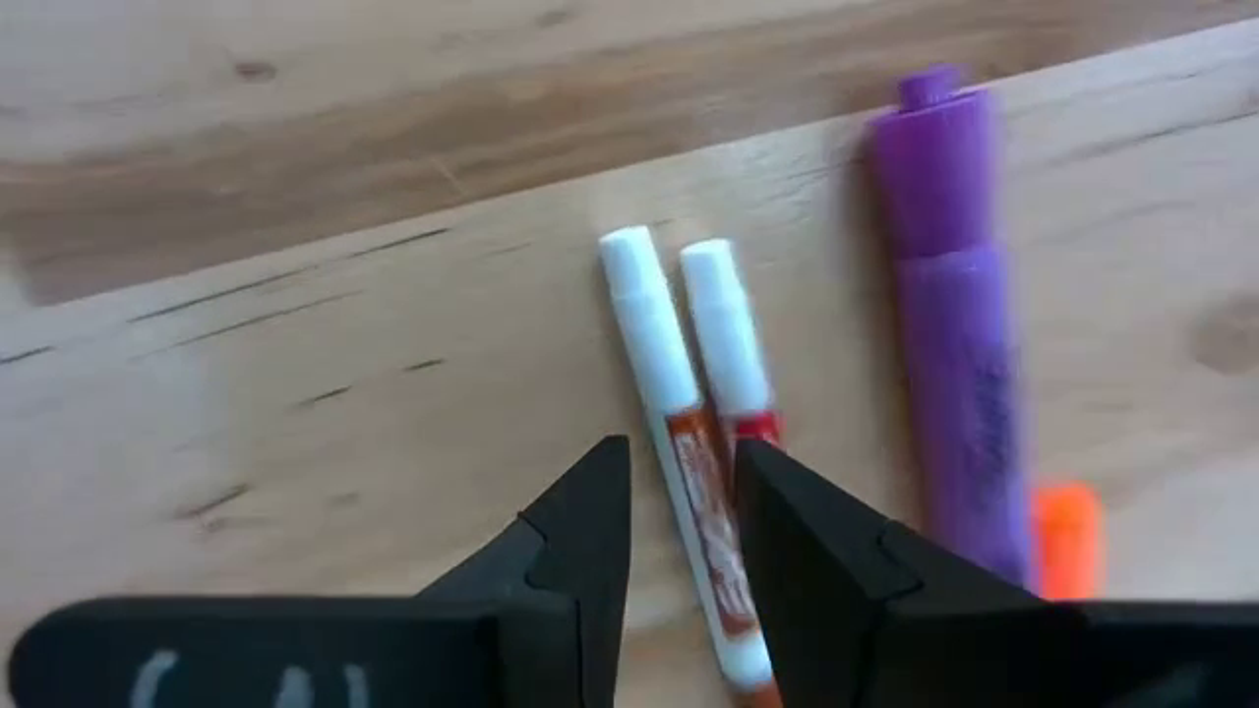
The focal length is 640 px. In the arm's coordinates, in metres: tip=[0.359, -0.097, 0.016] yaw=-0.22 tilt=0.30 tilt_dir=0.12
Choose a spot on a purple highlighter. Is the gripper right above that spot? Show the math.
Purple highlighter: pixel (933, 138)
Spot straight below the gripper: (680, 458)
Offset right in the picture ≈ 0.040 m
Offset up in the picture ≈ 0.055 m
Picture right, in the arm's axes = (cos(yaw), sin(yaw)) = (cos(-0.22), sin(-0.22)) = (0.976, -0.218)
Picture up, in the arm's axes = (-sin(yaw), cos(yaw)) = (0.218, 0.976)
Move = offset right × picture right + offset up × picture up = 0.040 × (0.976, -0.218) + 0.055 × (0.218, 0.976) = (0.051, 0.045) m
Target = tip + move = (0.359, -0.097) + (0.051, 0.045) = (0.410, -0.052) m
Distance to move = √(0.051² + 0.045²) = 0.068 m
Lined up (within 0.02 m)? 0.068 ≥ 0.02, so no
